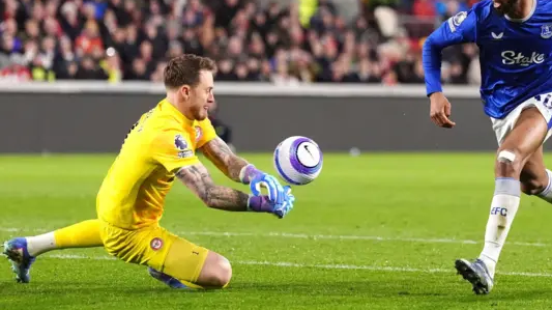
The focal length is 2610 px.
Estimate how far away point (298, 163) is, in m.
14.41
